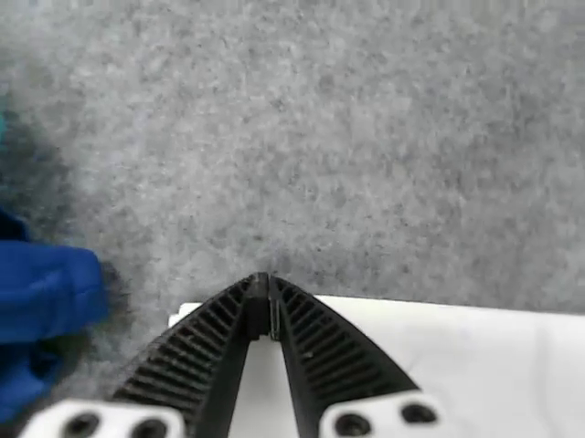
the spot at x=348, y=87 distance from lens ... 0.13 m.
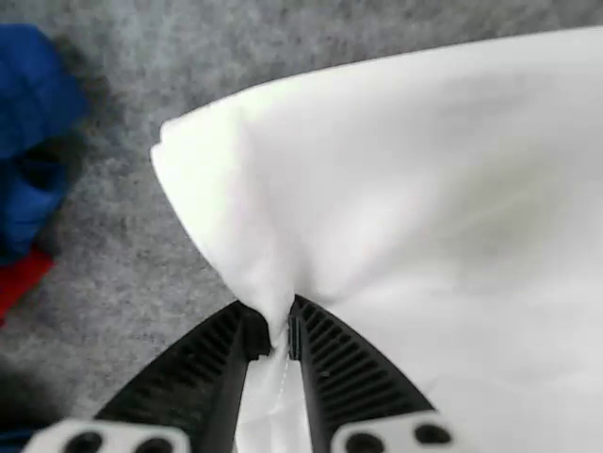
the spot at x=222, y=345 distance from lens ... 0.10 m.
